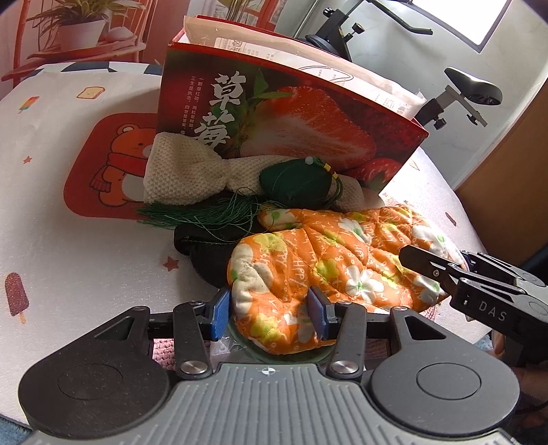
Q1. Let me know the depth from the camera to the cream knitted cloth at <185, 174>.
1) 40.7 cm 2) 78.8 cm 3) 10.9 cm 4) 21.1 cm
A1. 4

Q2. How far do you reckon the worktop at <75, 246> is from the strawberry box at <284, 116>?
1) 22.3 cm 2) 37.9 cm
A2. 1

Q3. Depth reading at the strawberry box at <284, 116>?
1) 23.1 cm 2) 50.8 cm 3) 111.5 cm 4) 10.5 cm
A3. 1

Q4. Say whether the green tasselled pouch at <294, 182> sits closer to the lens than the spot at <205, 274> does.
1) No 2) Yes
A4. 1

